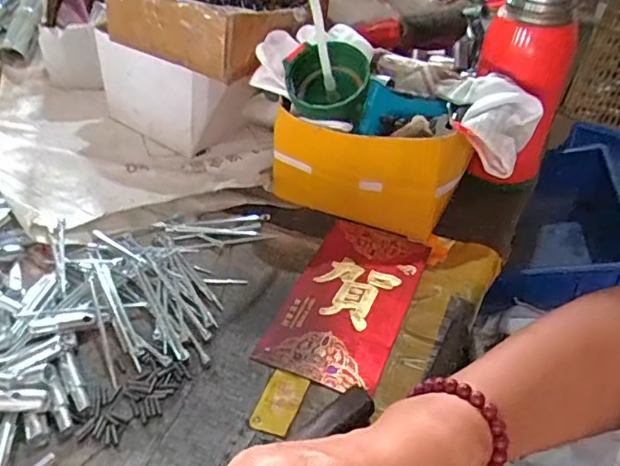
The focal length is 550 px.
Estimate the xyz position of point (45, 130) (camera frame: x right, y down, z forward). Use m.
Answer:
(-0.267, -0.104, 0.564)

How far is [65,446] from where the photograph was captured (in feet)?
1.068

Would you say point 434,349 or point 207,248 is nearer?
point 434,349

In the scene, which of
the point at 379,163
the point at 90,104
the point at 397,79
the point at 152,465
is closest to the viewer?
the point at 152,465

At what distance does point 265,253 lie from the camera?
1.514 feet

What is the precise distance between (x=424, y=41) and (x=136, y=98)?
35.0 centimetres

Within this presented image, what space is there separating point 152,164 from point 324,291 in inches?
8.92

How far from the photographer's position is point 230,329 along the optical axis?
0.397 meters

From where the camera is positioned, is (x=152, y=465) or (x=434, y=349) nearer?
(x=152, y=465)

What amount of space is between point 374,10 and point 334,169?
304 mm

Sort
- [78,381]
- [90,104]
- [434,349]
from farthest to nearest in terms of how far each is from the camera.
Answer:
1. [90,104]
2. [434,349]
3. [78,381]

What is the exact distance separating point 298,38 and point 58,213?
0.831 ft

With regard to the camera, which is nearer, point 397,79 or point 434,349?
point 434,349

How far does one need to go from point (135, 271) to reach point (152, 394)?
0.331 ft

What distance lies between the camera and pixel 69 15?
62.4cm

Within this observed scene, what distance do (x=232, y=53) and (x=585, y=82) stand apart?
1932mm

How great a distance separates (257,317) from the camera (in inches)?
16.02

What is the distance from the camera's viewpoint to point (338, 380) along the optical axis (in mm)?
367

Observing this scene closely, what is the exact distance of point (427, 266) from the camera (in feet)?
1.497

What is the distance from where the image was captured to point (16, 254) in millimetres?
428

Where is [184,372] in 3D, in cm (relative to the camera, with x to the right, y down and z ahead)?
(-8.3, 9.2, 36.6)

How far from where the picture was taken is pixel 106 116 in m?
0.598

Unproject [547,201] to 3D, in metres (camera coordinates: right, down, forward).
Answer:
(0.543, -0.072, 1.246)
